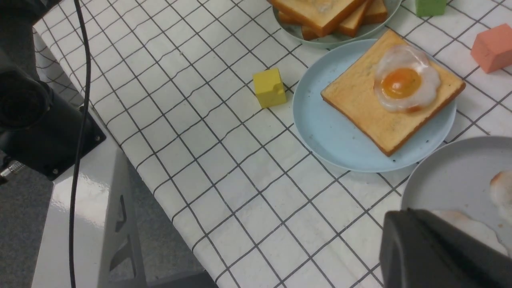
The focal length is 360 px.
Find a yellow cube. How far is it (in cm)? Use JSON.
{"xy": [270, 87], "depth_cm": 46.0}
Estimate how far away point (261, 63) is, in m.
0.526
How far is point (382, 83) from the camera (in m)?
0.428
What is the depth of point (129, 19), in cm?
64.0
